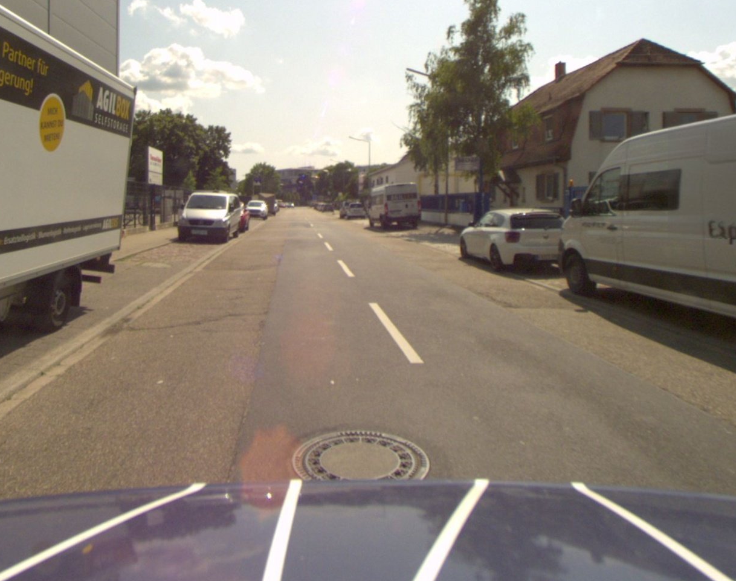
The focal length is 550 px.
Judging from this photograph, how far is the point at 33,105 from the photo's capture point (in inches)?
178

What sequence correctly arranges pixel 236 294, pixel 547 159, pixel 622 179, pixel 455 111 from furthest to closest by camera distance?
pixel 547 159 > pixel 455 111 > pixel 236 294 > pixel 622 179

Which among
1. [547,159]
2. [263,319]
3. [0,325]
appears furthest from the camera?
[547,159]

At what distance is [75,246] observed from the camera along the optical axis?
6095 millimetres

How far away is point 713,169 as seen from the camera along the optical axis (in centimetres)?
663

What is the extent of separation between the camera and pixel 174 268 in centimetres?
1300

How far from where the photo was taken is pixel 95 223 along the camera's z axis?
21.7 ft

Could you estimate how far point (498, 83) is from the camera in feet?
91.0

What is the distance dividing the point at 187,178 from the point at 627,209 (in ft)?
201

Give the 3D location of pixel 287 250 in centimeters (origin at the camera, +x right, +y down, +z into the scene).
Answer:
(-277, -134, 1806)

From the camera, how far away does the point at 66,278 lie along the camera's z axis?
5.99m

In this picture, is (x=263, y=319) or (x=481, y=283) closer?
(x=263, y=319)

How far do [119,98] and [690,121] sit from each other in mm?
29484

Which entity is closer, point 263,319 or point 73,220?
point 73,220

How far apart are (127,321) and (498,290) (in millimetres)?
6778

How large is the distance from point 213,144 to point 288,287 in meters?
64.8

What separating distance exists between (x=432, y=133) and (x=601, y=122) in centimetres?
798

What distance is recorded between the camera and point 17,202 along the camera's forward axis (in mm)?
4609

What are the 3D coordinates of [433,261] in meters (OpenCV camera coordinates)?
(1.71, -0.87, 15.71)

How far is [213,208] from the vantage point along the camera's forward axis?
2137 cm

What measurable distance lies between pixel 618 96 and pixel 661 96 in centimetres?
203

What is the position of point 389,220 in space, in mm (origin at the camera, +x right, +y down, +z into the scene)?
(1018, -3997, 30650)

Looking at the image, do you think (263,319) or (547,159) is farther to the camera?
(547,159)
